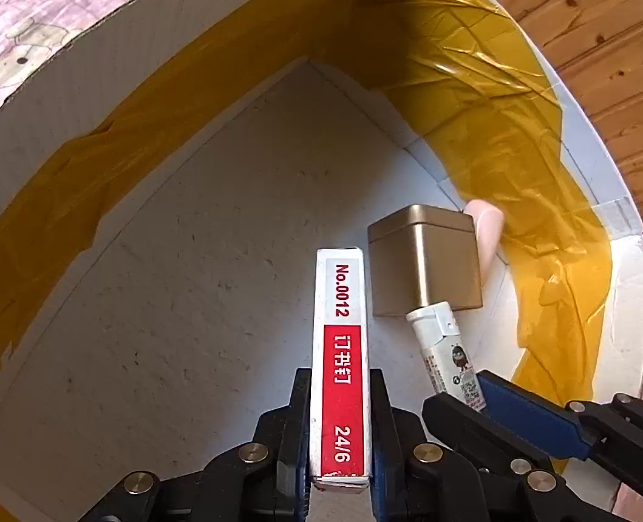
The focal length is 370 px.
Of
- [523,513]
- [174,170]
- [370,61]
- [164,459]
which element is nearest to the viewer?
[523,513]

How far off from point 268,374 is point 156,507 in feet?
0.357

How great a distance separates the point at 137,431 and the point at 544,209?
25.0 centimetres

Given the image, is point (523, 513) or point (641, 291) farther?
point (641, 291)

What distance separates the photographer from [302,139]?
0.204 meters

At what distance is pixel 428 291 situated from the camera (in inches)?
6.53

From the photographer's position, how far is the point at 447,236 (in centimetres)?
17.6

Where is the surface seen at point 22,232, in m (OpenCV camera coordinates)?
(-0.079, -0.009, 0.077)

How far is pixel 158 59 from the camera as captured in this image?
0.084m

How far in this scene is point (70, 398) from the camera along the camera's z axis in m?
0.127

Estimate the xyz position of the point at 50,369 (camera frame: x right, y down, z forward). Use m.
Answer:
(-0.116, 0.044, 0.125)

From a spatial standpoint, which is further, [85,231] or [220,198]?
[220,198]

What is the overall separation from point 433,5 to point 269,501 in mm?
201

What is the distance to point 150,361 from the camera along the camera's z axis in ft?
0.482

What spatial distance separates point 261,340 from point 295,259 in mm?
43

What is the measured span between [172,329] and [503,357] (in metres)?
0.191

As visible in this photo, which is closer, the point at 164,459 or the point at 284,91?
the point at 164,459

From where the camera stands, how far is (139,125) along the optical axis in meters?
0.104

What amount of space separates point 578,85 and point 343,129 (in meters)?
0.434

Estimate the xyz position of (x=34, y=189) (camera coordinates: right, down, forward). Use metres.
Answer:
(-0.069, -0.018, 0.071)

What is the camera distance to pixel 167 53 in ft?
0.280

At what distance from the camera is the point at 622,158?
0.428 meters

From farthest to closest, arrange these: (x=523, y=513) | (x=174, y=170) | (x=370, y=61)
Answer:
(x=370, y=61) > (x=174, y=170) > (x=523, y=513)
